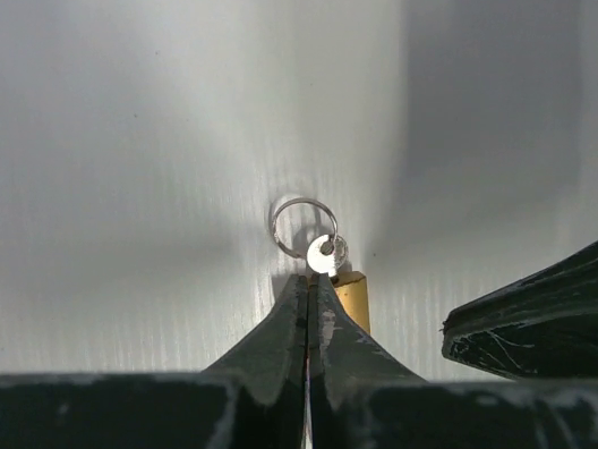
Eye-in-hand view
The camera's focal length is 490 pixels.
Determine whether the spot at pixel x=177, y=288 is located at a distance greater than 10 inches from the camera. No
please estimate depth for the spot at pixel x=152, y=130 I'd say 0.16 meters.
